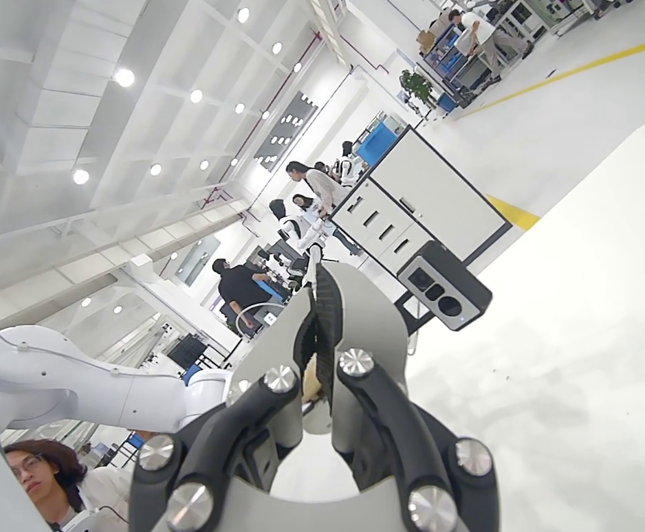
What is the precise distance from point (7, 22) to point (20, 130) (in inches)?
37.37

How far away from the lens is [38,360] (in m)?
0.415

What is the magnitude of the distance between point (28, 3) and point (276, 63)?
12.686ft

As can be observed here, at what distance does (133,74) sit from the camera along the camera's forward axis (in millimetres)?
3535

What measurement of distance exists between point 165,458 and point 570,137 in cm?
272.7

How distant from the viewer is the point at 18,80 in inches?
104.31

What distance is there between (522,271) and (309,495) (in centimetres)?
45.9

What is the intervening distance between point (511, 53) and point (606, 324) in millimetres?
5440

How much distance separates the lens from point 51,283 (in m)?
3.953

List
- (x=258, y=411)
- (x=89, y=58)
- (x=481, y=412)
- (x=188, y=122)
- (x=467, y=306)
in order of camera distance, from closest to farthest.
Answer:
(x=258, y=411)
(x=467, y=306)
(x=481, y=412)
(x=89, y=58)
(x=188, y=122)

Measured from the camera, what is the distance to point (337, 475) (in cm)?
47.4

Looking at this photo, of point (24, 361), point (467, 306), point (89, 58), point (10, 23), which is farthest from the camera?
point (89, 58)

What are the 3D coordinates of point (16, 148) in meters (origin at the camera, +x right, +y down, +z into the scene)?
(-2.949, -1.151, 2.954)

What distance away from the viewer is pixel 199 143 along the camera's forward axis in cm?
530.9

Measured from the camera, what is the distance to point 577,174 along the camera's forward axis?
5.846 feet

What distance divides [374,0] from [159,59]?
9.403 feet

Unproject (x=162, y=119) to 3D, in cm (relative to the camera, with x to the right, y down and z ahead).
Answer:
(-210.0, -196.0, 434.4)

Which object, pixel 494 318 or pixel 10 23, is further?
pixel 10 23

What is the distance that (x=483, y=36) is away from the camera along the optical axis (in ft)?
14.145

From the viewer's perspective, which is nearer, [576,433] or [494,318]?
[576,433]

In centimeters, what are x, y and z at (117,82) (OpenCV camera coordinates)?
(-218.3, -198.7, 345.3)

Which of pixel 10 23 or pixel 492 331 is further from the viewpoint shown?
pixel 10 23

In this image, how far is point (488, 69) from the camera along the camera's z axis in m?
4.612
